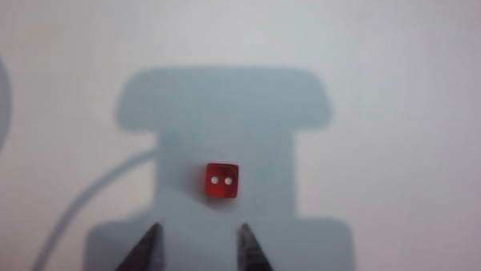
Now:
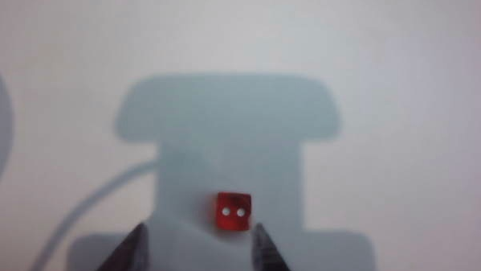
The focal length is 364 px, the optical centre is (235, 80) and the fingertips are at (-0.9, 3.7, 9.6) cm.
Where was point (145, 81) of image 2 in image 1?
[143, 73]
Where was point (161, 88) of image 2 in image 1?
[158, 79]
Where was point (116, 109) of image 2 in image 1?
[114, 100]
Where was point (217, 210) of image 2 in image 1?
[206, 179]
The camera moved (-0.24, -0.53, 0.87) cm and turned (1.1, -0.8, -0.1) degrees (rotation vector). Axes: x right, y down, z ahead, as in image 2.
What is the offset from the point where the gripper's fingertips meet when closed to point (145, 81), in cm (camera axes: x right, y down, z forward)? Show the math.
In image 1: (143, 73)
Lens distortion: small
With the camera's turn undone = (143, 73) rotated by (-1.1, 0.8, 0.1) degrees = (148, 80)
Disparity in x = 148 - 145 = 3 px, too small to triangulate
Depth ≈ 14.8 cm
Right of the camera = (x - centre x) × depth / focal length = (145 - 235) × 14.8 / 364 = -3.7 cm
Down from the camera = (y - centre y) × depth / focal length = (81 - 80) × 14.8 / 364 = 0.0 cm
From the fingertips = (right, down, depth) - fingertips = (-3.7, 0.0, 14.8) - (-0.9, 3.7, 9.6) = (-2.8, -3.7, 5.2) cm
Between the fingers? no
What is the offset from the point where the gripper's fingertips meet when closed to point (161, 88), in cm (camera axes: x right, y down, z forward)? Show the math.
In image 1: (158, 79)
Lens distortion: small
With the camera's turn undone = (158, 79) rotated by (-1.1, 0.8, 0.1) degrees = (163, 86)
Disparity in x = 163 - 161 = 2 px, too small to triangulate
Depth ≈ 14.7 cm
Right of the camera = (x - centre x) × depth / focal length = (161 - 235) × 14.7 / 364 = -3.0 cm
Down from the camera = (y - centre y) × depth / focal length = (88 - 80) × 14.7 / 364 = 0.3 cm
From the fingertips = (right, down, depth) - fingertips = (-3.0, 0.3, 14.7) - (-0.9, 3.7, 9.6) = (-2.1, -3.4, 5.1) cm
Between the fingers? no
